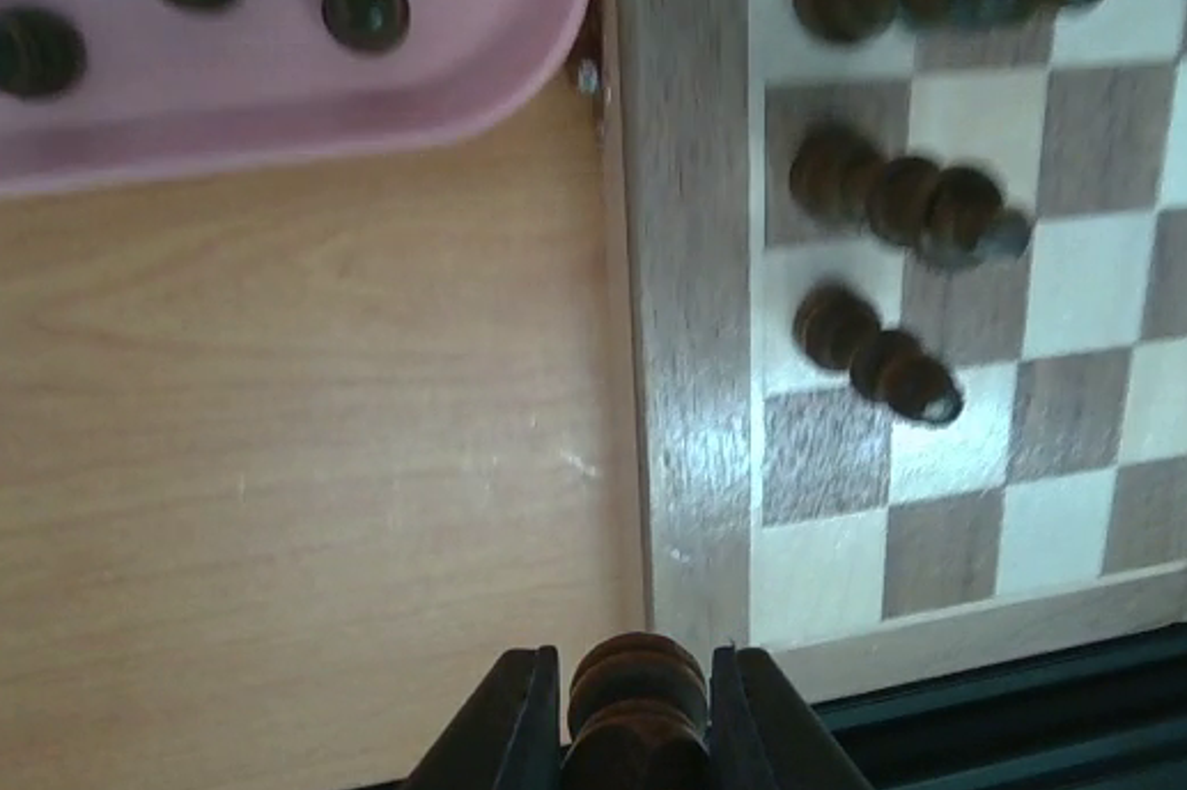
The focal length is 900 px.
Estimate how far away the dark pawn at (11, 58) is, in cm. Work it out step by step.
Physical size: about 1.3 cm
Edges: (7, 11), (16, 98)
Size in the image = sqrt((16 - 7)^2 + (98 - 11)^2) = 87 px
Distance from the camera = focal length * physical size / size in the image = 900 * 1.3 / 87 = 13.4 cm
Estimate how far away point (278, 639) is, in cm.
20.3
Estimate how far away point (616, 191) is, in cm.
17.2
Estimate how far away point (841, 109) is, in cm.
16.8
